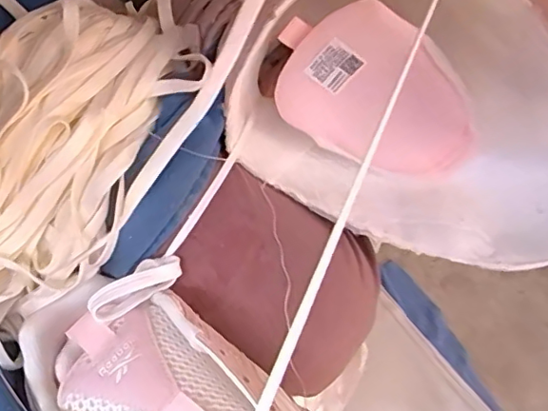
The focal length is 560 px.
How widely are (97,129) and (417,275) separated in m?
0.538

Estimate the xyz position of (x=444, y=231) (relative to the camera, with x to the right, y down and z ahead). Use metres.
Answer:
(0.087, 0.013, 0.329)

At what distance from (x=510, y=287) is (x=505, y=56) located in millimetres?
515

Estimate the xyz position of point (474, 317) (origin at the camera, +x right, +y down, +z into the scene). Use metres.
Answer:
(0.227, 0.131, 0.748)

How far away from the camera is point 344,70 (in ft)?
1.070

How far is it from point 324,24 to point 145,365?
20.5cm

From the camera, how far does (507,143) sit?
33.8 centimetres

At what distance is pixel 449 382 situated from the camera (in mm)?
708

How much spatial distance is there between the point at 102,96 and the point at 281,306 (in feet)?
0.464

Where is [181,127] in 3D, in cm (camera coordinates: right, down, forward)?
(-4.6, -3.8, 26.8)

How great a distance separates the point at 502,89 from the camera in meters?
0.324

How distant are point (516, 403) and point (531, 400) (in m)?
0.017

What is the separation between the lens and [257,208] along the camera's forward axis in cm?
30.9

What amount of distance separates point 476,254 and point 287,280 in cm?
9.9

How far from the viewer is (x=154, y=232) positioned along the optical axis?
0.288 m

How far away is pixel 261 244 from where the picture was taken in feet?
0.970

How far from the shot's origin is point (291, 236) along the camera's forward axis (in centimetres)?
31.8

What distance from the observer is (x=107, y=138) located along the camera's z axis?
279 mm

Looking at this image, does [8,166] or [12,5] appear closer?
[8,166]
